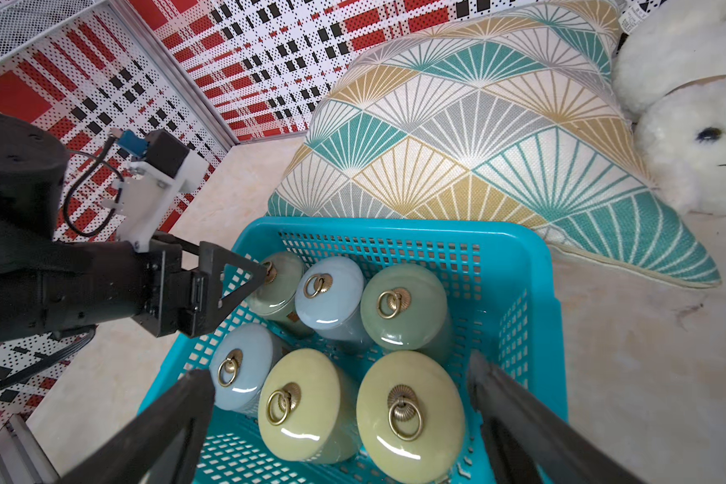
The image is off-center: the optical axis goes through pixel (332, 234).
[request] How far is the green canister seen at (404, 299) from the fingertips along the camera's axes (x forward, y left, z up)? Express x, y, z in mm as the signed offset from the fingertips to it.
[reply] (158, -60, -7)
